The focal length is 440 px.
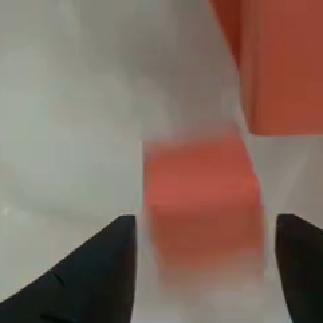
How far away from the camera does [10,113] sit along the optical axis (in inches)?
7.13

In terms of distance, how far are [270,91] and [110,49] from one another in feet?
0.23

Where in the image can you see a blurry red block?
[203,205]

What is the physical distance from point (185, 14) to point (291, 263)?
9.7cm

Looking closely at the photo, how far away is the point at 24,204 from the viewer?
201 millimetres

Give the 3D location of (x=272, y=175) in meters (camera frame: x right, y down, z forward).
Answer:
(0.047, 0.006, 0.183)

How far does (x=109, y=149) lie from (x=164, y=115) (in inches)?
1.11

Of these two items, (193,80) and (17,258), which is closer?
(193,80)

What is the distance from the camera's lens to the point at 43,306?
64 millimetres

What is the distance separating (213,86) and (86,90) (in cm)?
5.0

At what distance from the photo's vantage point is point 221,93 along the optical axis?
0.17m

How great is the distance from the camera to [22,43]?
168mm

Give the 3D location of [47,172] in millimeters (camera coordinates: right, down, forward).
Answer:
(-50, 5, 193)

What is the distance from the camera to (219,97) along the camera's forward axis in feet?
0.56

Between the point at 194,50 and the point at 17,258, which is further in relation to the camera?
the point at 17,258

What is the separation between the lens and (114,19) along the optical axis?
161mm

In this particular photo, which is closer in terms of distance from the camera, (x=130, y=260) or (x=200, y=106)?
(x=130, y=260)

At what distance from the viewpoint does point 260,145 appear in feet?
0.58
